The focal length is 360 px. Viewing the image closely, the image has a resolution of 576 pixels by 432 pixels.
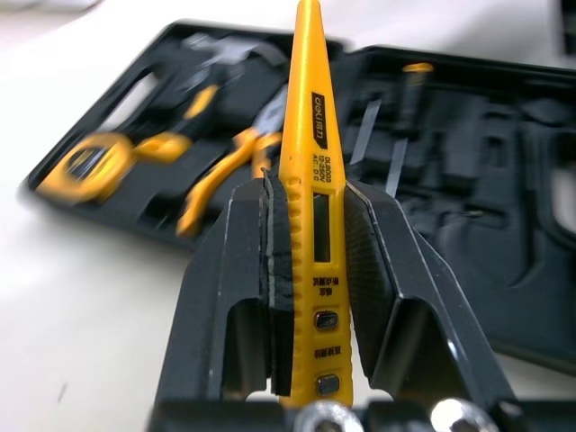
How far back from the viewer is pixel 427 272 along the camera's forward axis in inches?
2.38

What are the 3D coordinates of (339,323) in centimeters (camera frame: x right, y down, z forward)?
(1.2, 2.4, 8.0)

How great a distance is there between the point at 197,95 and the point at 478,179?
0.702ft

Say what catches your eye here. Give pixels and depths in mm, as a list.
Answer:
- tester pen [310, 180]: 87 mm

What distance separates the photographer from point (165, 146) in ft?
0.829

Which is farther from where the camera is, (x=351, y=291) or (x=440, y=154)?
(x=440, y=154)

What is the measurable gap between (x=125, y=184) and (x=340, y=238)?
0.204 m

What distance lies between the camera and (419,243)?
2.57 inches

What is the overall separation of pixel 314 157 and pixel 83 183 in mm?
212

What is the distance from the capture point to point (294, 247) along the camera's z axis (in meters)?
0.078

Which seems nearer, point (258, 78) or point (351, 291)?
point (351, 291)

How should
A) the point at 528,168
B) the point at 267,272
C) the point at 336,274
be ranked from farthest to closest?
the point at 528,168 > the point at 336,274 > the point at 267,272

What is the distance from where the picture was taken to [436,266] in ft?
0.203

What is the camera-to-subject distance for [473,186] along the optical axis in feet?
0.722

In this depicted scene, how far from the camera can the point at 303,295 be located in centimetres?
7.6

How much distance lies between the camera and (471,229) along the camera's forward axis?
0.214 meters

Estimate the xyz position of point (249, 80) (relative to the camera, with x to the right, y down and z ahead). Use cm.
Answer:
(-2.9, -10.9, 28.4)

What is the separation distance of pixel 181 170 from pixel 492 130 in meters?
0.215
